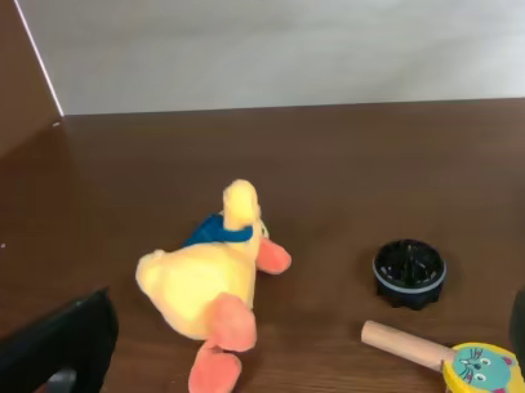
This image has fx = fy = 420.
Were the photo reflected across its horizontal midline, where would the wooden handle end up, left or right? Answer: right
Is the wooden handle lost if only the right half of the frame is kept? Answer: no
